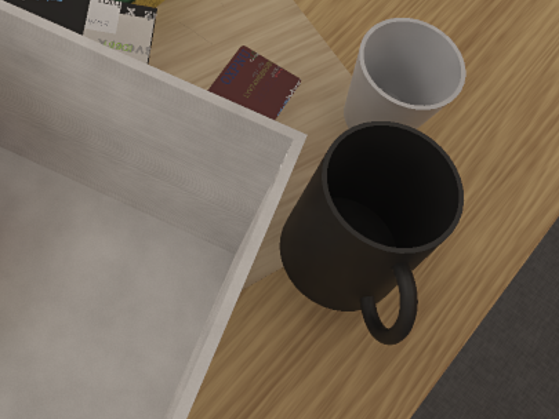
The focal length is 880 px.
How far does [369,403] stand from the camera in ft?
1.909

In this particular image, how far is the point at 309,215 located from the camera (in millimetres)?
538

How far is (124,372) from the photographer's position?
0.550 m

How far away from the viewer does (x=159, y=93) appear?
17.98 inches

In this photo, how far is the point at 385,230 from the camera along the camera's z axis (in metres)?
0.629

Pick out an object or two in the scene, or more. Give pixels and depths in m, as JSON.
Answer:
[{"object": "mug", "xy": [384, 206], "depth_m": 0.619}]

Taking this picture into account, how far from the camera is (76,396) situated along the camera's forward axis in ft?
1.762

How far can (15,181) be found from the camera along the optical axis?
58.3 cm
